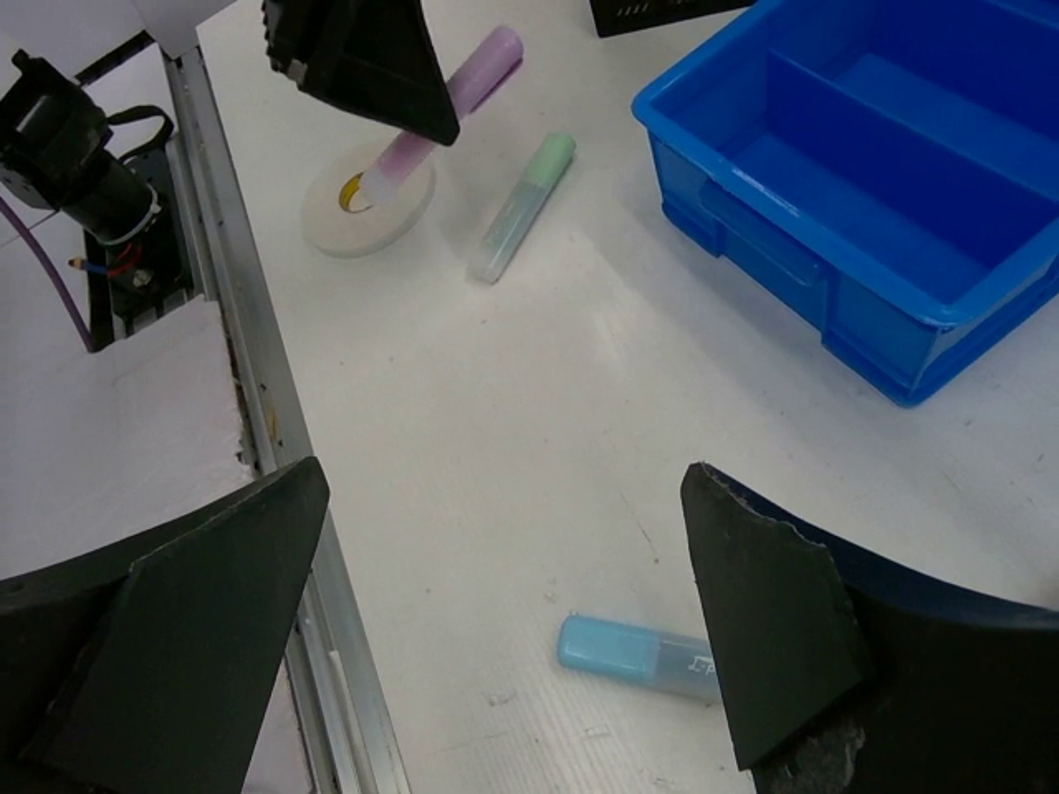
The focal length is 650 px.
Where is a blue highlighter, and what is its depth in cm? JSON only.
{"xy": [642, 650], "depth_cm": 28.6}
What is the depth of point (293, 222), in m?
0.516
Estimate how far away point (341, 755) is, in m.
0.323
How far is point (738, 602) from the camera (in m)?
0.113
